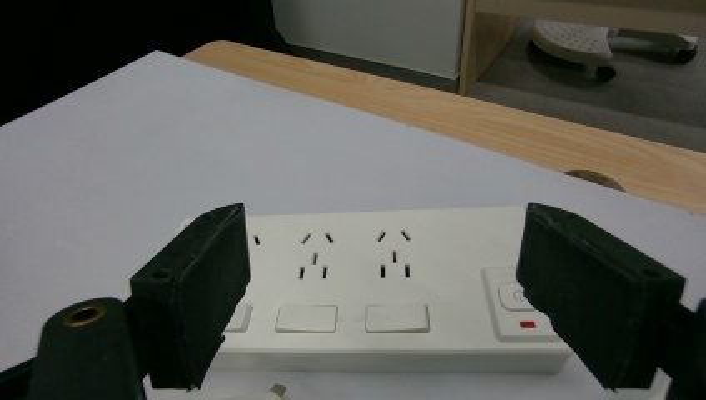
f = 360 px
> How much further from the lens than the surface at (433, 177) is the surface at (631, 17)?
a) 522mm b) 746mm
b)
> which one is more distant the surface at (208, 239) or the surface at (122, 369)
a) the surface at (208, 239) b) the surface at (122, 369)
a)
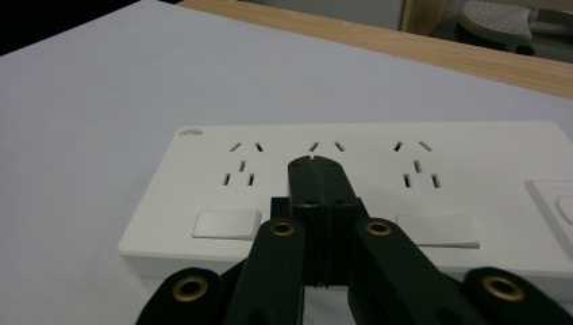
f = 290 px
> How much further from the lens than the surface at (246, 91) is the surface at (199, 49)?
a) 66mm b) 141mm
a)
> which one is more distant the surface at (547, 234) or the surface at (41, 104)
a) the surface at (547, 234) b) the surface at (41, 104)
b)
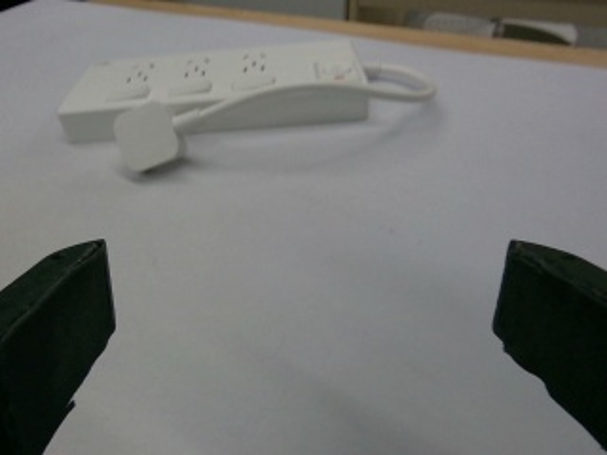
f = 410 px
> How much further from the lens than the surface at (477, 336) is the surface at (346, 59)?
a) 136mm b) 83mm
a)
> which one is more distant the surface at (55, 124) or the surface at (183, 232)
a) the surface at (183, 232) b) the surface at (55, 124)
b)
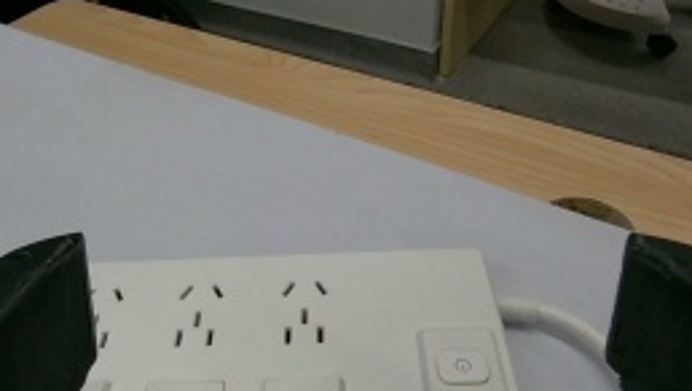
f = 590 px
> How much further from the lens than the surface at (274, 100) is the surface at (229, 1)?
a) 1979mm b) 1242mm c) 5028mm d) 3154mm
b)
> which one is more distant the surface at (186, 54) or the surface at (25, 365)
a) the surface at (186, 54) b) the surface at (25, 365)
a)
